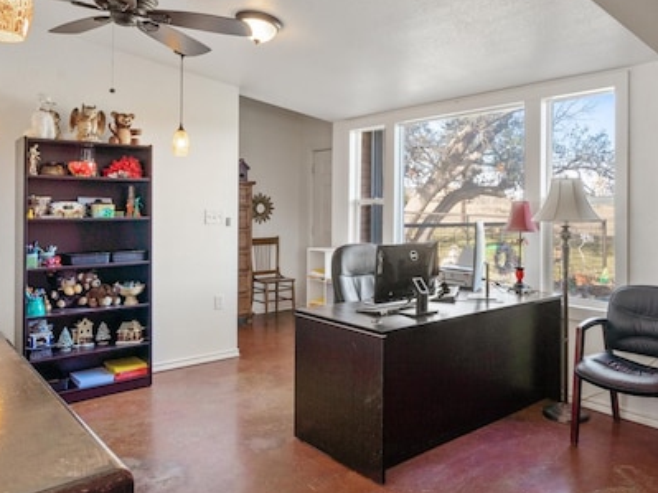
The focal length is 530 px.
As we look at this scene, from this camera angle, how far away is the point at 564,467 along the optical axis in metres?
2.83

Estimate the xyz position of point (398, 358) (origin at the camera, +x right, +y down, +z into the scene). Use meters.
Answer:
(0.38, 0.59, 2.80)

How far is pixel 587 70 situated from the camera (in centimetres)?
352

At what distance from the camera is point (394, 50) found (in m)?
3.67

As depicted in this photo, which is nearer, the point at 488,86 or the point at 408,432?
the point at 408,432

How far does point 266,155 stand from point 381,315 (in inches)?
180

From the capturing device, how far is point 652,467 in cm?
276

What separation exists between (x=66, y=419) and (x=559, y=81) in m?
3.75

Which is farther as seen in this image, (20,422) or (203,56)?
(203,56)

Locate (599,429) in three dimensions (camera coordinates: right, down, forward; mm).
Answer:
(1763, 1189, 3300)

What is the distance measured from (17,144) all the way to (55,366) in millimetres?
1745

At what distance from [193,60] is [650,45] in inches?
141

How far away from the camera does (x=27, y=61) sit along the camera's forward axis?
431 centimetres

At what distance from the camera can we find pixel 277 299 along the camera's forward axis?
23.4 feet

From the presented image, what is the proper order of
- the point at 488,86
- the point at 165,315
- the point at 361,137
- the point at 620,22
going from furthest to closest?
the point at 361,137 → the point at 165,315 → the point at 488,86 → the point at 620,22

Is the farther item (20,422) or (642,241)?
(642,241)

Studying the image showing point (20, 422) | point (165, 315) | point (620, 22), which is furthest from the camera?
point (165, 315)

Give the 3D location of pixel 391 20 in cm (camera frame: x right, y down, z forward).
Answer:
(40, -143, 322)

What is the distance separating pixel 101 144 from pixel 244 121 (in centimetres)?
297

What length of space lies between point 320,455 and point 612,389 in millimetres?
1678

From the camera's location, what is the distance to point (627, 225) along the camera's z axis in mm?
3411

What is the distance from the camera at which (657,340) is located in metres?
3.04

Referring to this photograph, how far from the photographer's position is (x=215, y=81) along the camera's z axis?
5.06 meters
